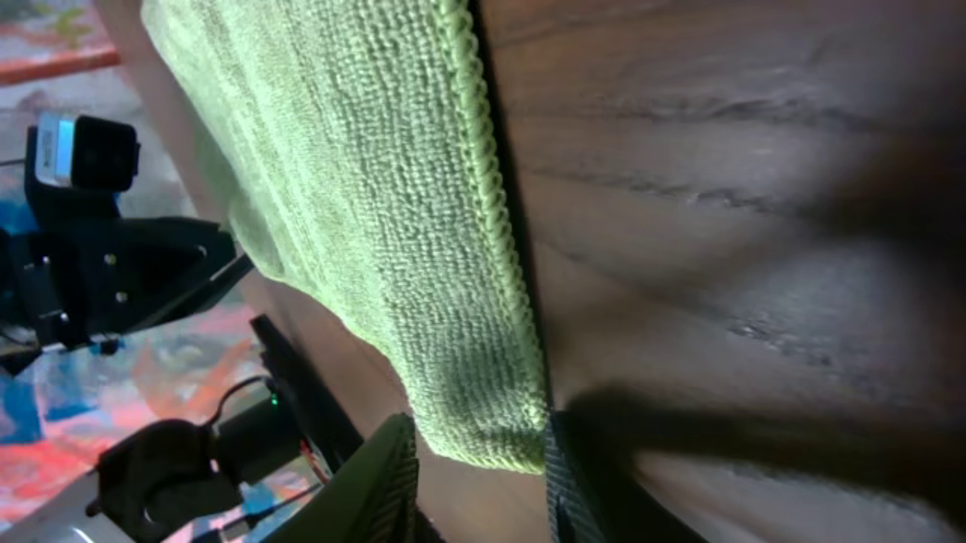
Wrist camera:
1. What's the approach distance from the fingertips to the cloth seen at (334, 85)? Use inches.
Looking down the gripper's axis, the fingertips are behind the cloth seen at (334, 85) by 0.4 in.
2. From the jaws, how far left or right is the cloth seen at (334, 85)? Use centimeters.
The left-right offset of the cloth seen at (334, 85) with respect to the end effector is 2.2 cm left.
